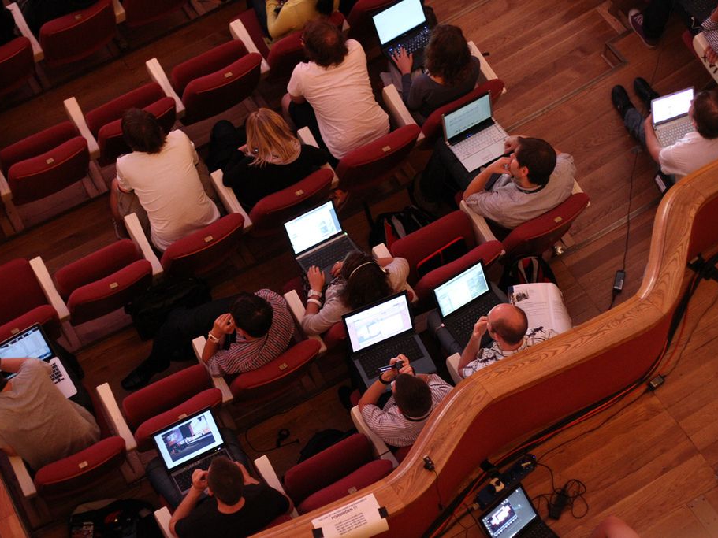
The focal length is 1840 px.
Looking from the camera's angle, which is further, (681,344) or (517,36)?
(517,36)

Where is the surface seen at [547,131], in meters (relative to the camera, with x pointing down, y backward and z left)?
(-0.79, -10.62, -1.08)

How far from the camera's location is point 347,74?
31.4 feet

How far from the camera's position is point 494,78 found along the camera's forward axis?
32.7 ft

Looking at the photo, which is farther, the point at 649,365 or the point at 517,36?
the point at 517,36

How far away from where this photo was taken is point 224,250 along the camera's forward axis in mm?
9090

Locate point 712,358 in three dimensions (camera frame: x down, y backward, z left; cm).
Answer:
(42, -875, -168)

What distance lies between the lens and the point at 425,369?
844 cm

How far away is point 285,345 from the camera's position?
27.5 feet

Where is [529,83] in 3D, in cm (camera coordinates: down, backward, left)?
(-110, -1091, -101)

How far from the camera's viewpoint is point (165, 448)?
8.03 metres

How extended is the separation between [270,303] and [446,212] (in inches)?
84.6

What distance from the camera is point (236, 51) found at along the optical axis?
9.98 m

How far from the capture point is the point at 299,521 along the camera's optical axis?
6.99 metres

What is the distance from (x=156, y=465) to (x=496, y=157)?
2549mm

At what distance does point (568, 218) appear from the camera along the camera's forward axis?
877 centimetres

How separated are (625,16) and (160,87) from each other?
3102 millimetres

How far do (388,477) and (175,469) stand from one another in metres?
1.28

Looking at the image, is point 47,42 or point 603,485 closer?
point 603,485

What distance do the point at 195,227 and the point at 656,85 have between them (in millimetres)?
3089

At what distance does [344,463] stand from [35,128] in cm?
369
